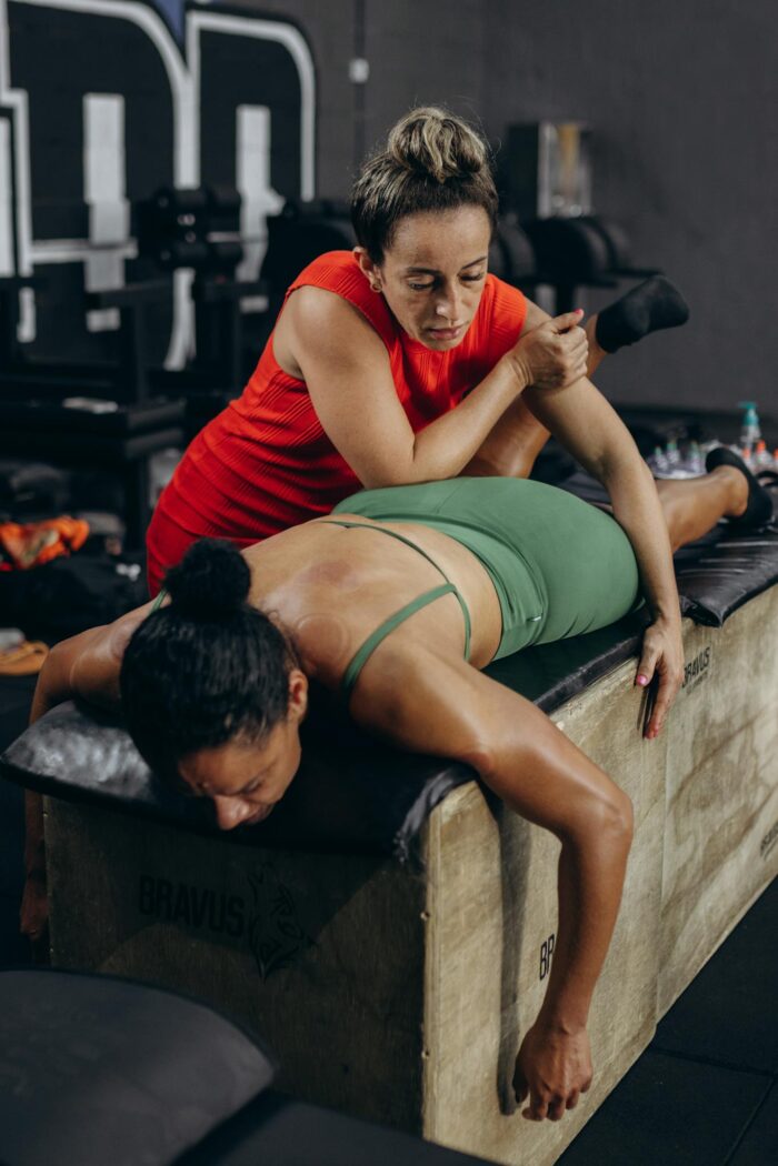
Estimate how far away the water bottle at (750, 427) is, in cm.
402.3
